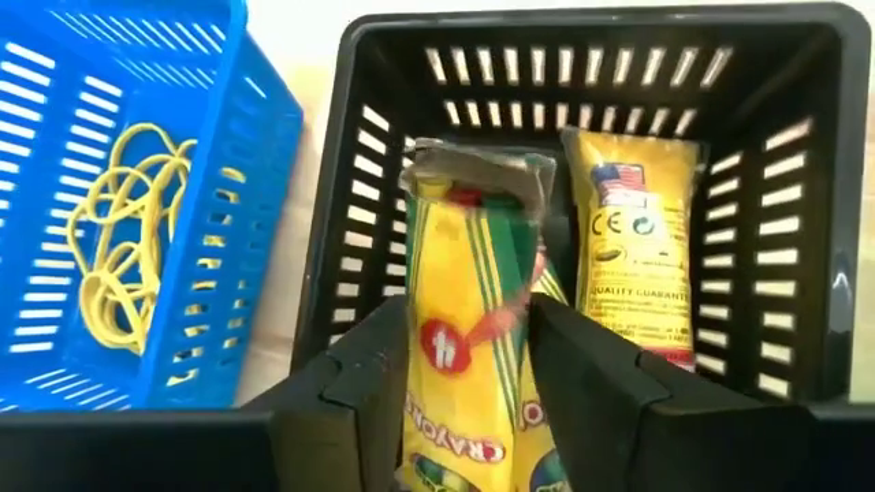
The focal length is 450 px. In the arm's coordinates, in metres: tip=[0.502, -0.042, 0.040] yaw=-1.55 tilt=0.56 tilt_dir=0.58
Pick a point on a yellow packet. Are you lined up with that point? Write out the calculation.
Yellow packet: at (465, 340)
Going straight down, the gripper lands at: (477, 319)
Gap right in the image ≈ 0.000 m
Gap up in the image ≈ -0.004 m
Image right, in the arm's axes = (cos(yaw), sin(yaw)) = (cos(-1.55), sin(-1.55)) = (0.021, -1.000)
Image up, in the arm's axes = (-sin(yaw), cos(yaw)) = (1.000, 0.021)
Move = gap right × image right + gap up × image up = 0.000 × (0.021, -1.000) + (-0.004) × (1.000, 0.021) = (-0.004, 0.000) m
New position = tip + move = (0.502, -0.042) + (-0.004, 0.000) = (0.498, -0.042) m
Distance to move = √((-0.004)² + 0.000²) = 0.004 m
Lined up (within 0.02 m)? 0.004 < 0.02, so yes
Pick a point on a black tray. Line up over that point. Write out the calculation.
Black tray: at (766, 82)
Going straight down, the gripper lands at: (477, 319)
Gap right in the image ≈ 0.066 m
Gap up in the image ≈ 0.054 m
Image right, in the arm's axes = (cos(yaw), sin(yaw)) = (cos(-1.55), sin(-1.55)) = (0.021, -1.000)
Image up, in the arm's axes = (-sin(yaw), cos(yaw)) = (1.000, 0.021)
Move = gap right × image right + gap up × image up = 0.066 × (0.021, -1.000) + 0.054 × (1.000, 0.021) = (0.055, -0.065) m
New position = tip + move = (0.502, -0.042) + (0.055, -0.065) = (0.557, -0.107) m
Distance to move = √(0.055² + (-0.065)²) = 0.085 m
Lined up before moving (within 0.02 m)? 0.085 ≥ 0.02, so no
